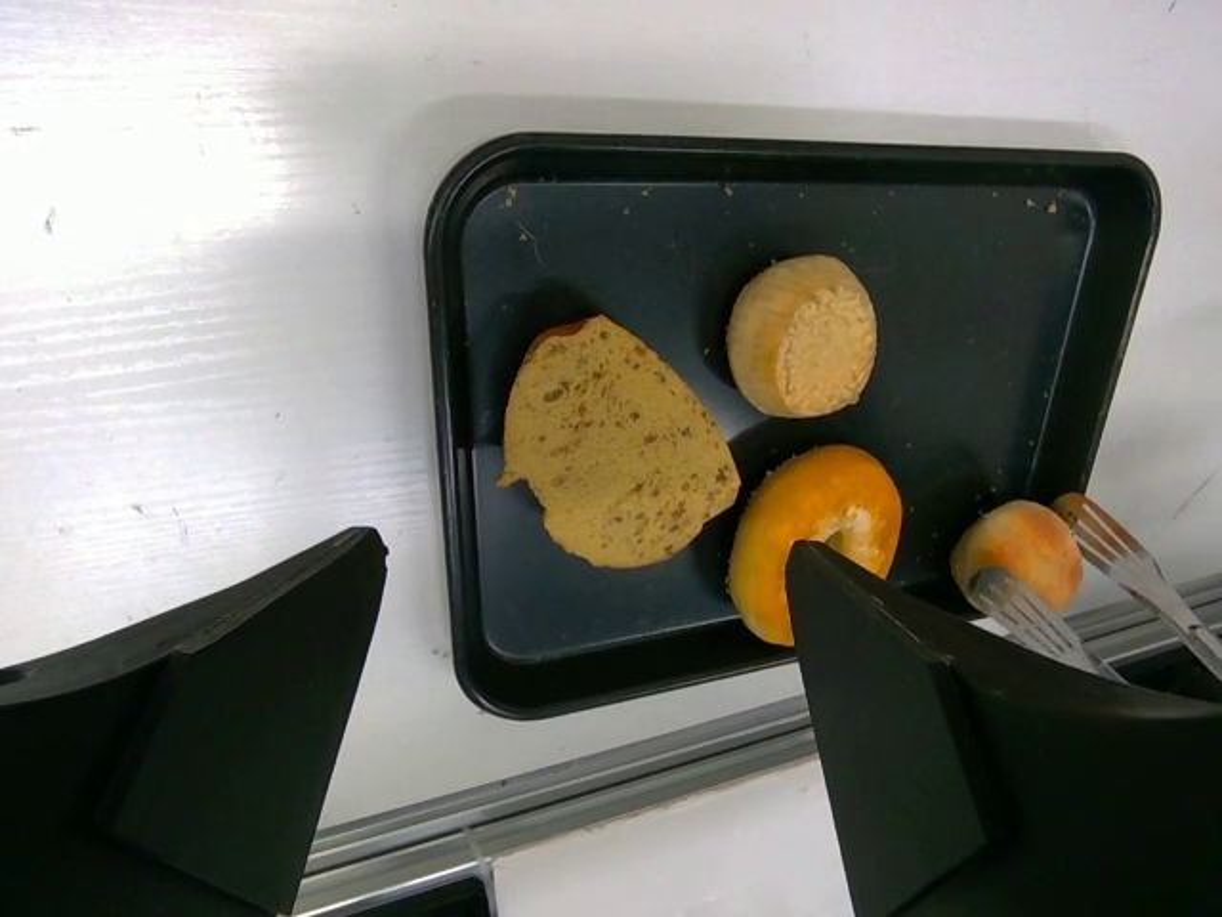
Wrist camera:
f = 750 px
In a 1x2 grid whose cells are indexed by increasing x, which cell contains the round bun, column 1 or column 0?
column 1

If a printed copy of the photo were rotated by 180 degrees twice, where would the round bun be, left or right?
right

